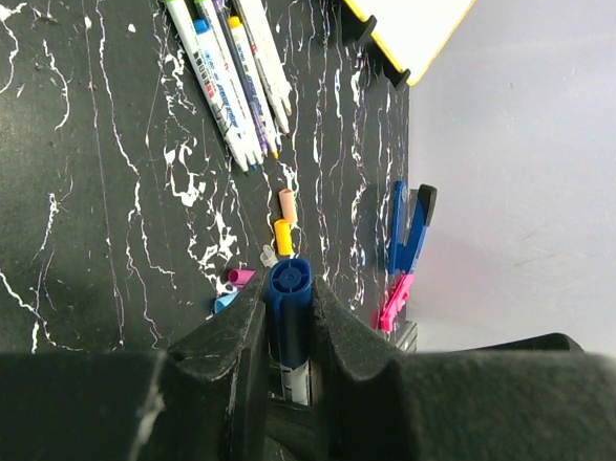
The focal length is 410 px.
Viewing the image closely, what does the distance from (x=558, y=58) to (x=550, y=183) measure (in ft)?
0.624

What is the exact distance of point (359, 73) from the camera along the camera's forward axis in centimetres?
50.7

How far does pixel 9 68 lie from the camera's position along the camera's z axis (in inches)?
6.71

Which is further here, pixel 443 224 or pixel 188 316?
pixel 443 224

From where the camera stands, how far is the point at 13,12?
17.0 centimetres

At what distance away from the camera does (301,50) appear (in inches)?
15.04

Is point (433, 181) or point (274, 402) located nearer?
point (274, 402)

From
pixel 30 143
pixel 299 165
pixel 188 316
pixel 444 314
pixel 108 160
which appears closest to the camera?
pixel 30 143

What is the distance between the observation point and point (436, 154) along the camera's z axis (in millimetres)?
735

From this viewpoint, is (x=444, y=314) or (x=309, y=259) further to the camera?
(x=444, y=314)

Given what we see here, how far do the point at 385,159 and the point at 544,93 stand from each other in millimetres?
274

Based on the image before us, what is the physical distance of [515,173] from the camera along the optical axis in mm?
683

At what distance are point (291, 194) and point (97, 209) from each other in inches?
7.24

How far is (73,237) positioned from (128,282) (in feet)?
0.142

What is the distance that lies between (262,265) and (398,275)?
415 mm

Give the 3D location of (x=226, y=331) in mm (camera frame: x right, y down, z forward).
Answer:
(-18, 22, 88)

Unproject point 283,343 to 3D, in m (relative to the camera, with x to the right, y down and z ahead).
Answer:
(-0.008, 0.035, 0.128)

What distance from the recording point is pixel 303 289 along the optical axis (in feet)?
0.379

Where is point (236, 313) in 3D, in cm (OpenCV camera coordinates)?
(-1.7, 2.0, 9.9)

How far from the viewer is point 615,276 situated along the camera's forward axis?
2.117 ft

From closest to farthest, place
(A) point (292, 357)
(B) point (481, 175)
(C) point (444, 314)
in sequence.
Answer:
(A) point (292, 357) → (B) point (481, 175) → (C) point (444, 314)

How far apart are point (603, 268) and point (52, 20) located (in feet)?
2.494

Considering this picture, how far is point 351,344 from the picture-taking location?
8.2cm
